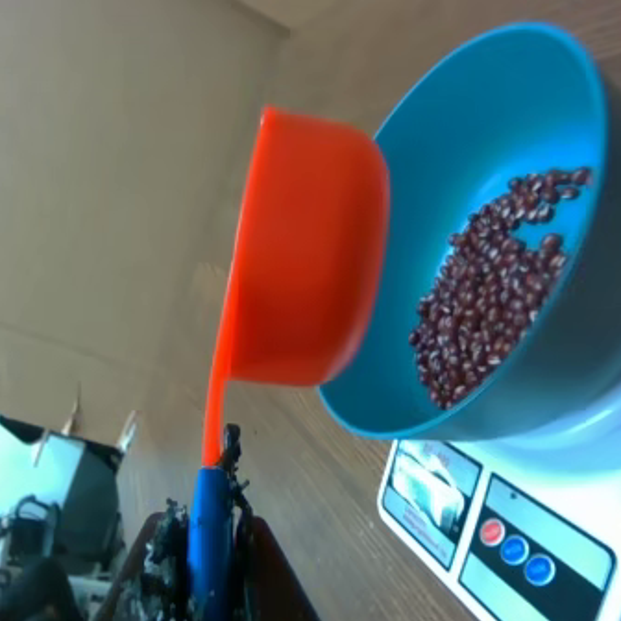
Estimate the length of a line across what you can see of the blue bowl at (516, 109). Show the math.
True size ≈ 13.9 cm
Edges: (472, 438), (561, 32)
Size in the image = √((561 − 472)² + (438 − 32)²) = 416 px
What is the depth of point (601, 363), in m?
0.19
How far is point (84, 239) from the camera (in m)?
0.99
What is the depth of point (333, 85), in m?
0.69
